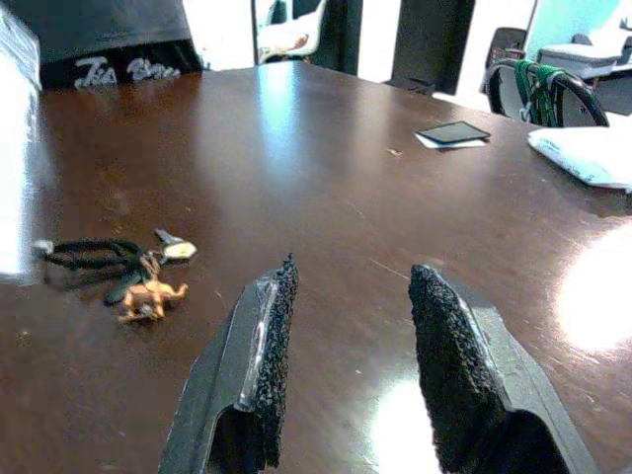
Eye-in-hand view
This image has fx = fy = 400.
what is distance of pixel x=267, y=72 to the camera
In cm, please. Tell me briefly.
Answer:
The distance from the camera to pixel x=267, y=72 is 86.7 centimetres.
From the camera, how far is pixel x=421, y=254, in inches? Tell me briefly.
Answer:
From the lens, pixel x=421, y=254 is about 11.2 inches away.
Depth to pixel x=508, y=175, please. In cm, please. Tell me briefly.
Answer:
Pixel x=508, y=175 lies at roughly 41.6 centimetres from the camera.
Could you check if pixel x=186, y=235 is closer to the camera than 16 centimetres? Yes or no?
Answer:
no
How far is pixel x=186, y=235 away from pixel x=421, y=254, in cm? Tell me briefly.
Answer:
The actual distance between pixel x=186, y=235 and pixel x=421, y=254 is close to 17.8 centimetres.
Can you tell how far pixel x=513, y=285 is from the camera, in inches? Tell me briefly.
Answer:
From the lens, pixel x=513, y=285 is about 9.9 inches away.
